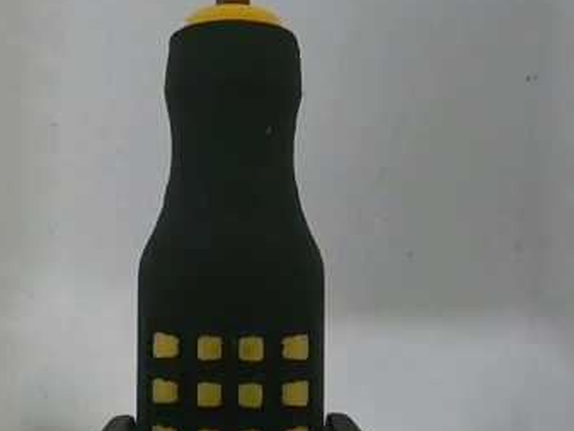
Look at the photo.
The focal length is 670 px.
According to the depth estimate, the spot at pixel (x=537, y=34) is 16.6 centimeters from the camera.
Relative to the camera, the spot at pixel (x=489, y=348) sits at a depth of 16.4 centimeters.
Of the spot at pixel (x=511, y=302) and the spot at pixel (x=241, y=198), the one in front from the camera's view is the spot at pixel (x=241, y=198).
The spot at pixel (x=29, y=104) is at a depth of 17.7 centimeters.
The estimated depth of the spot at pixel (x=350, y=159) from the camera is 17.1 centimeters.
